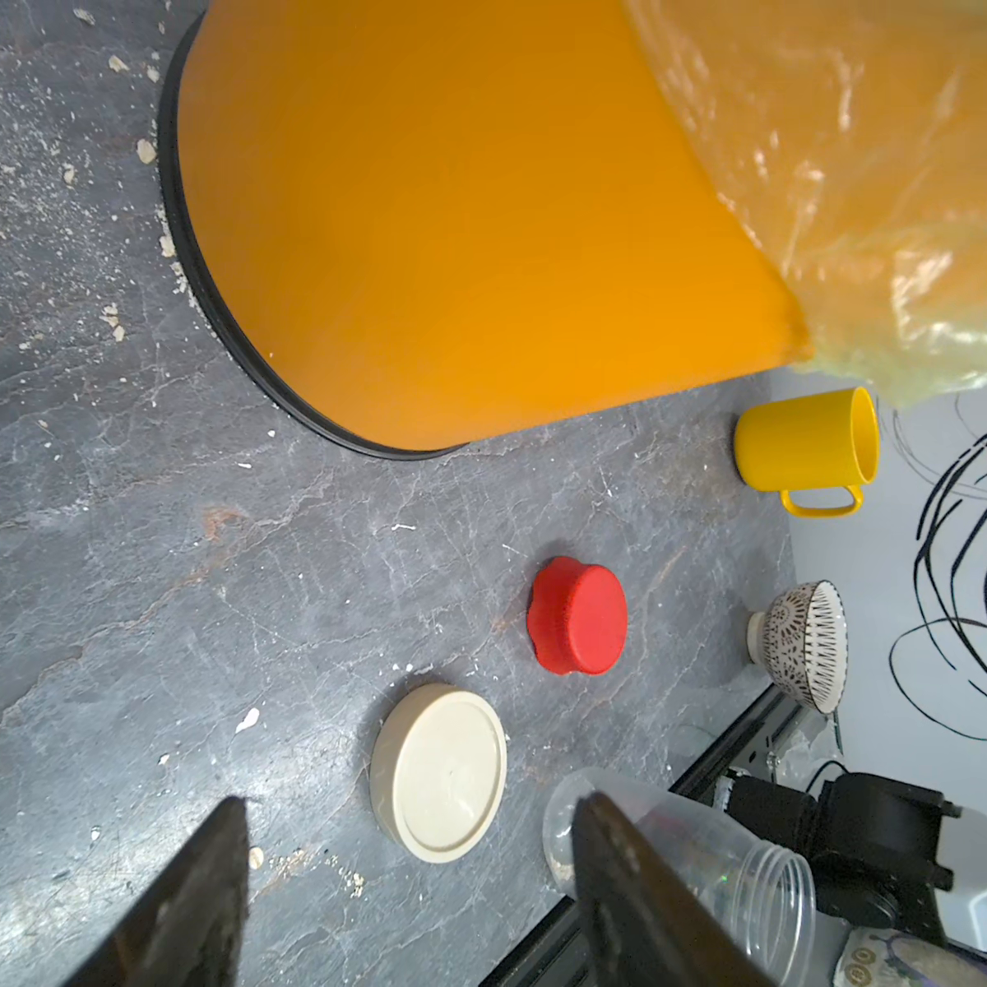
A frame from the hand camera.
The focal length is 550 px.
Query: Starting at the slimmer jar and applying the offset to the beige lid twice, on which side of the beige lid do you land, right or left?
Result: left
Query: Counting items across the picture from one side, which side, left or right, should you count from for the beige lid to be counted before the slimmer jar?
Result: left
